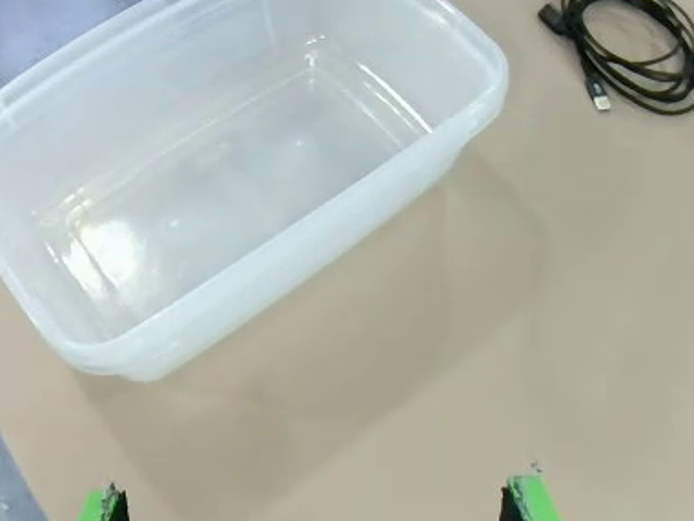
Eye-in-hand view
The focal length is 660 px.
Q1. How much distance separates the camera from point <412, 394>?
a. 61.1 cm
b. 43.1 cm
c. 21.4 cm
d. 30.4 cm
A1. b

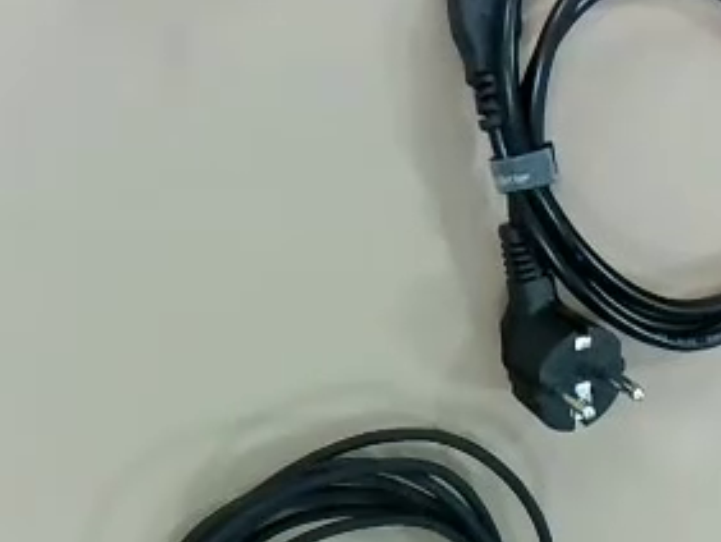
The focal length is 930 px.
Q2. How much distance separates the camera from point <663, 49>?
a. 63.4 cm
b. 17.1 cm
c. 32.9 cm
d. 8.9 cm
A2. c

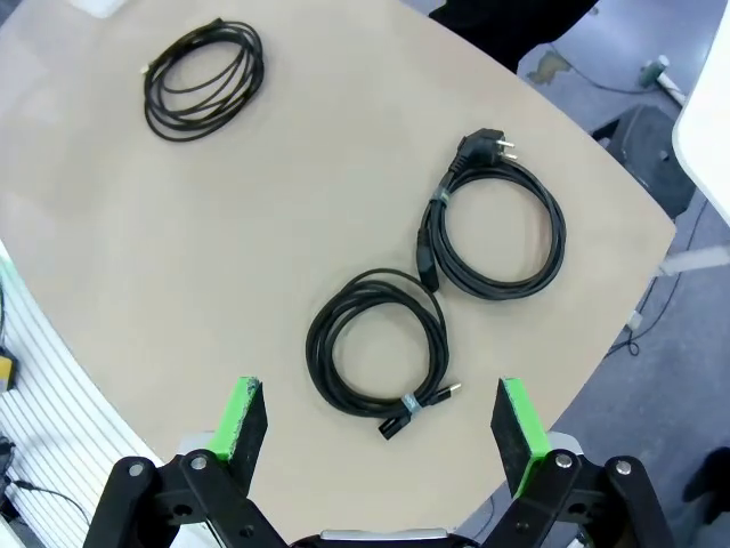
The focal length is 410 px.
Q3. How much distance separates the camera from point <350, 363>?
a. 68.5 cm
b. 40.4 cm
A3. b

